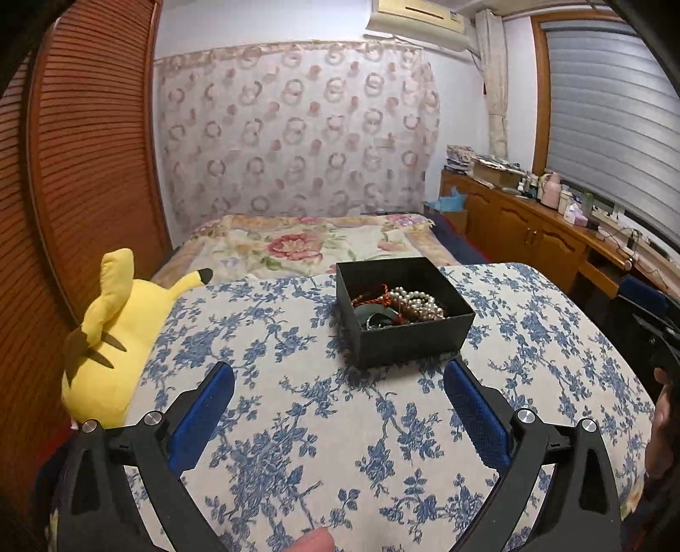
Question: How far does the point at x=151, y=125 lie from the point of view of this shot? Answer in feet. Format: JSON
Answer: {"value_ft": 2.6}

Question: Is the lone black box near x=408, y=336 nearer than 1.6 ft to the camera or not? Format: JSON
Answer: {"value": true}

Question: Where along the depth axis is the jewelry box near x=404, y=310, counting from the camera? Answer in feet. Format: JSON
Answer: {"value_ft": 1.0}

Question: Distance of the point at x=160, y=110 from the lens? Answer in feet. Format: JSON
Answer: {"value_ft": 4.4}

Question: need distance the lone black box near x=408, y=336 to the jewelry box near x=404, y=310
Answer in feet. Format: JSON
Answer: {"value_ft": 0.2}

